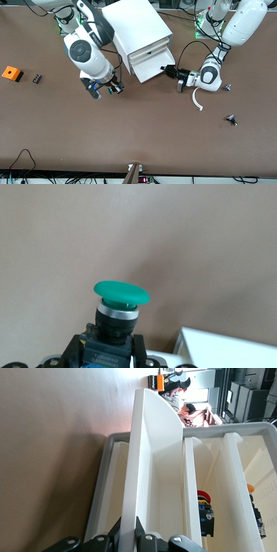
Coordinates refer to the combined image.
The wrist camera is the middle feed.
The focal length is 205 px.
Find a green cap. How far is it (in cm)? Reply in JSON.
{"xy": [121, 292], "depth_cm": 13.6}
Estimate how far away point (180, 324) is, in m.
0.439
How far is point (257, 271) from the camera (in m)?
0.393
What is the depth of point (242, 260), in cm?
38.9
